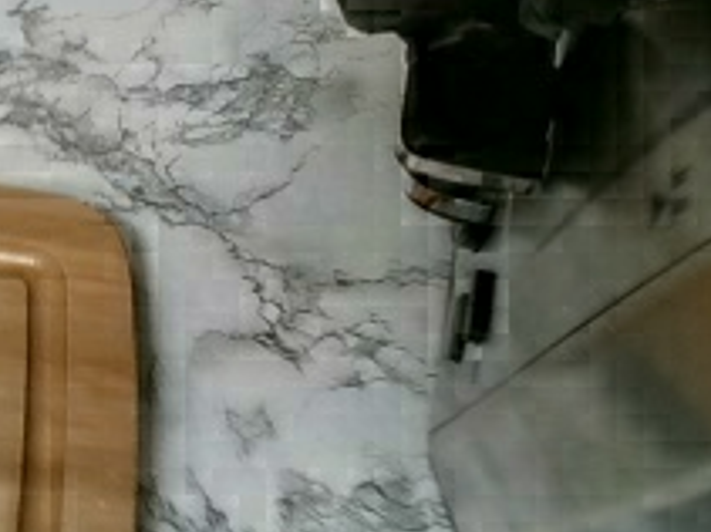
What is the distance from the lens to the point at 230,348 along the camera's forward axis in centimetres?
26.9

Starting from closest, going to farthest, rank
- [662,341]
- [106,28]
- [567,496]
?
[662,341] → [567,496] → [106,28]

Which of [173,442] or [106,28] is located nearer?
[173,442]

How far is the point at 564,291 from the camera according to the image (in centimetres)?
16.9

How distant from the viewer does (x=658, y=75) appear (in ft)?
0.479

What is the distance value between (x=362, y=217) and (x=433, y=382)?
50mm

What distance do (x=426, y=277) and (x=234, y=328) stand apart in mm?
55

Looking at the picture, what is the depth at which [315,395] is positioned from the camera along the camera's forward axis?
26.8cm

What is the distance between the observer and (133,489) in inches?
9.26

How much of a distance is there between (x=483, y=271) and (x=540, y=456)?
5.0 centimetres

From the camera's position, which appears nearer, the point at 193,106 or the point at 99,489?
the point at 99,489

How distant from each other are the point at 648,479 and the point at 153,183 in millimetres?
171

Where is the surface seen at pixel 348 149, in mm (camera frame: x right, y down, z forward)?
(-2, -33, 296)

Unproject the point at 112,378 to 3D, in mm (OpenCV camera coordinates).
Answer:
(-58, 27, 244)

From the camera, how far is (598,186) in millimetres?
161

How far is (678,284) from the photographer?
13.5cm

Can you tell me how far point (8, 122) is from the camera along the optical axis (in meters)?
0.281

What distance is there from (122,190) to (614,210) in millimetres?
162

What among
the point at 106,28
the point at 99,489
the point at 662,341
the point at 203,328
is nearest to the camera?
the point at 662,341

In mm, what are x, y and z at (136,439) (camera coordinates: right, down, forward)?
(-51, 40, 240)

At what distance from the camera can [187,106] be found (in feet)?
0.959

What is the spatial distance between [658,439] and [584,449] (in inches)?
0.81

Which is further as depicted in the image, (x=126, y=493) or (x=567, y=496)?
(x=126, y=493)
